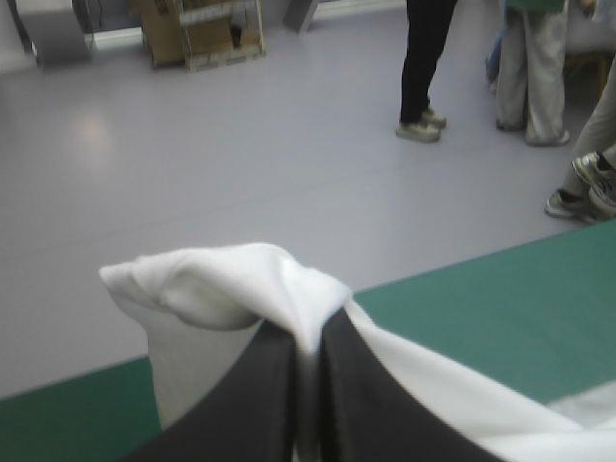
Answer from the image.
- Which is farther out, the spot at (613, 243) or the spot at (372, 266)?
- The spot at (372, 266)
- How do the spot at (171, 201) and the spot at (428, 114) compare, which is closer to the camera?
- The spot at (171, 201)
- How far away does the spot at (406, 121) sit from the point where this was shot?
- 2.94 meters
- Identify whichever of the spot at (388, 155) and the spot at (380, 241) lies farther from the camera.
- The spot at (388, 155)
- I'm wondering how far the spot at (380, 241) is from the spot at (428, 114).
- 1.24 meters
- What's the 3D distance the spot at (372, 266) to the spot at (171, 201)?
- 1.12 meters
